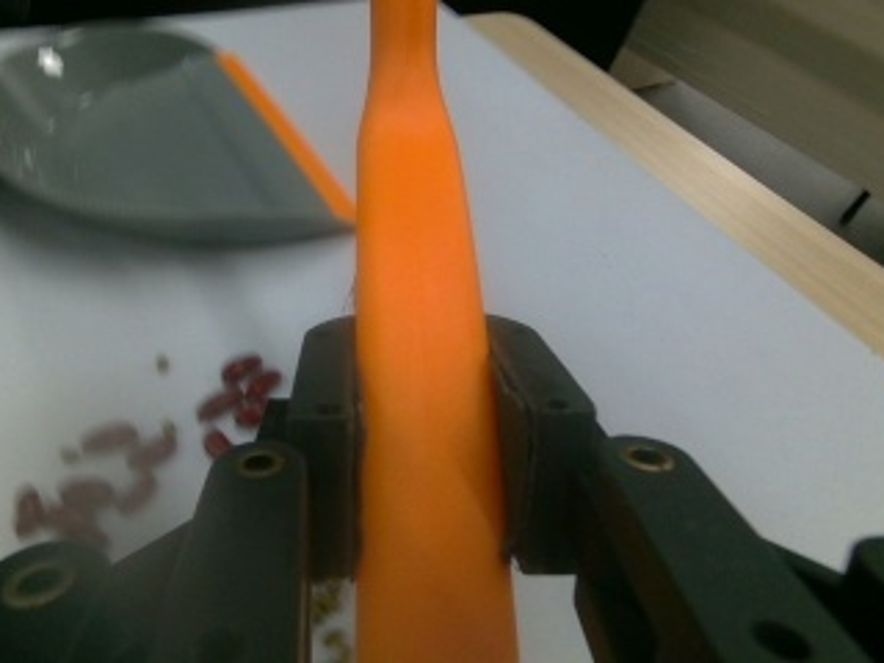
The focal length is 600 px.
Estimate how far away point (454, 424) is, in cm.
8.3
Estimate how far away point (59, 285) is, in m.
0.243
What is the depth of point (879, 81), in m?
1.079
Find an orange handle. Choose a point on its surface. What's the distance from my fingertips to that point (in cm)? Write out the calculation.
Where the fingertips would meet: at (407, 376), depth ≈ 11.2 cm
Orange handle: at (432, 570), depth ≈ 7.7 cm
Forward = object depth - fingertip depth = 7.7 - 11.2 = -3.5 cm
Right of the fingertips ≈ 0.0 cm
Down from the fingertips ≈ 2.2 cm
Straight-line distance = sqrt(forward^2 + right^2 + down^2) = sqrt((-3.5)^2 + 0.0^2 + 2.2^2) = 4.1 cm
